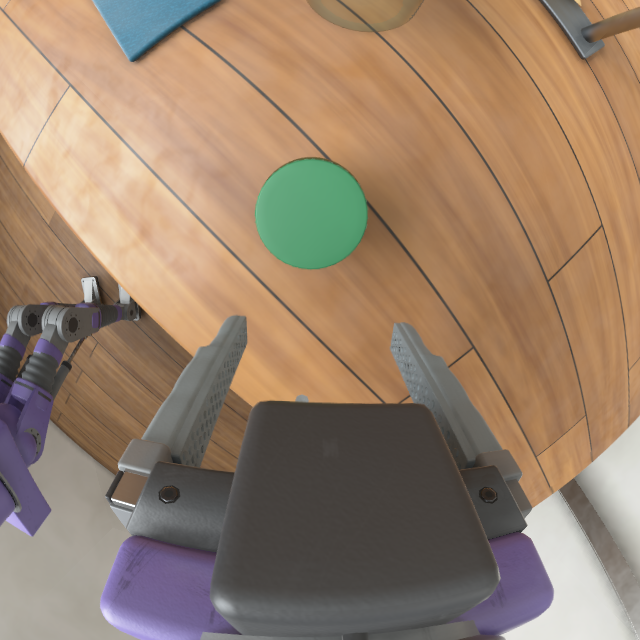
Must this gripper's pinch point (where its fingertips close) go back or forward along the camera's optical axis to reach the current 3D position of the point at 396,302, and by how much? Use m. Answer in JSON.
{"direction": "forward", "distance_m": 0.075}

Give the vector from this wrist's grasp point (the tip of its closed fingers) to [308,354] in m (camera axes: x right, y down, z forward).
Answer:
(-0.010, 0.022, 0.092)

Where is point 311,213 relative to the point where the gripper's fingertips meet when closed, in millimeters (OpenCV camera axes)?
(-4, -57, -30)

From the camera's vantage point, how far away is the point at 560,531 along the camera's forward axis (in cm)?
70.0

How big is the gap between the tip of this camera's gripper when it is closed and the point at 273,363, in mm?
107

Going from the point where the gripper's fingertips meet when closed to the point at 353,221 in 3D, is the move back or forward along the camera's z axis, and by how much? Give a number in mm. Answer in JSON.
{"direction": "back", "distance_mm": 28}

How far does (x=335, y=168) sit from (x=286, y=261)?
0.05 metres

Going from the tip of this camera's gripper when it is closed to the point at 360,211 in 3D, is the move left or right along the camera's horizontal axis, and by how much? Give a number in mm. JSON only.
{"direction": "right", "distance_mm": 19}

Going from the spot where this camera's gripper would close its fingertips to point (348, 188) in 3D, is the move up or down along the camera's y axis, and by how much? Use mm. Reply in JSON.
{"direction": "up", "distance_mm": 69}

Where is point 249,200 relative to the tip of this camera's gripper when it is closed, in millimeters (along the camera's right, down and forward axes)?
(-52, -94, 40)

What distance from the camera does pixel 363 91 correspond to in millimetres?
178

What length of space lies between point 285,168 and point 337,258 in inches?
1.98

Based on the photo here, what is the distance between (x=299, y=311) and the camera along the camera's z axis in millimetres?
244

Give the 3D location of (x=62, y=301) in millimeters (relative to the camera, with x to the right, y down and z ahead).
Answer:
(-1152, -83, 1035)

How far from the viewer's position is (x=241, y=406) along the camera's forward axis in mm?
1248

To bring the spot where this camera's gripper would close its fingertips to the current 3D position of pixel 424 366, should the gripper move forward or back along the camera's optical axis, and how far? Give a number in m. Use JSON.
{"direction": "back", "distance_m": 0.045}

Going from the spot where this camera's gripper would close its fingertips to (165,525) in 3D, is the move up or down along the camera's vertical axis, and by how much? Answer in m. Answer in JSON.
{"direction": "down", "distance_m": 0.031}

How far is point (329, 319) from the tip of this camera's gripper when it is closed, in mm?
80

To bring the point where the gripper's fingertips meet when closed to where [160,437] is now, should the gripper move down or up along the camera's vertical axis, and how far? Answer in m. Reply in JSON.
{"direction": "down", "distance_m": 0.027}

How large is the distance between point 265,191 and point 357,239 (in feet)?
0.16
